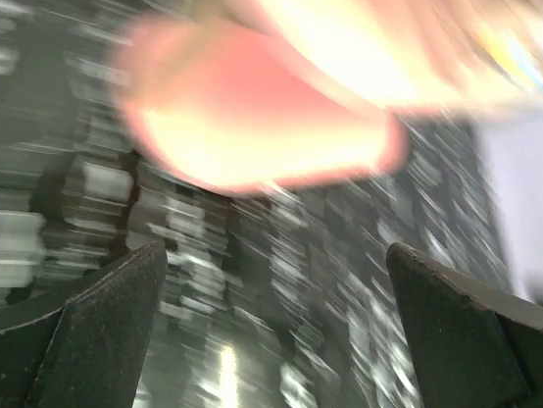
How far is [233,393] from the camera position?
1.072 ft

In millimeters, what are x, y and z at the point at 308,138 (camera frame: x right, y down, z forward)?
(42, -74, 434)

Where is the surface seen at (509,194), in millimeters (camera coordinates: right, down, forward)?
(503, -20, 786)

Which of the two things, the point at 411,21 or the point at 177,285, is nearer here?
the point at 411,21

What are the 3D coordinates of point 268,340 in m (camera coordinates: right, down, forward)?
(-0.003, 0.130, 0.362)

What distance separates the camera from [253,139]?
38.4 cm

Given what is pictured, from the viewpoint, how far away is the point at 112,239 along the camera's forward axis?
0.303m

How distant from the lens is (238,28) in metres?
0.412

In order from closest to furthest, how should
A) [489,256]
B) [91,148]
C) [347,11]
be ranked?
[347,11], [91,148], [489,256]

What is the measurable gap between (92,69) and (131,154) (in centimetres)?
8.1

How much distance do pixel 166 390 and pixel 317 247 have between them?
21.4cm

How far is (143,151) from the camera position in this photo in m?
0.340

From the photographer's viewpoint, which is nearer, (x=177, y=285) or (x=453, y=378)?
(x=453, y=378)

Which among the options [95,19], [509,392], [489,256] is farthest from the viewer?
[489,256]

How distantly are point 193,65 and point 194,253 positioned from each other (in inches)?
6.94

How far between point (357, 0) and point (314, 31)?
6.1 centimetres

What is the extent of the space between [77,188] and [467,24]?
298 mm

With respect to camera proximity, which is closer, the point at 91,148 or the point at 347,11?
the point at 347,11

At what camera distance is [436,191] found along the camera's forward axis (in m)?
0.640

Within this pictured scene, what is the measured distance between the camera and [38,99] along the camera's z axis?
300 millimetres

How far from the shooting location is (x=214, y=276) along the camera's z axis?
34.8 centimetres

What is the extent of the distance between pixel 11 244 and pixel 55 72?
144 mm

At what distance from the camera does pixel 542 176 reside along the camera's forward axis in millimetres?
743
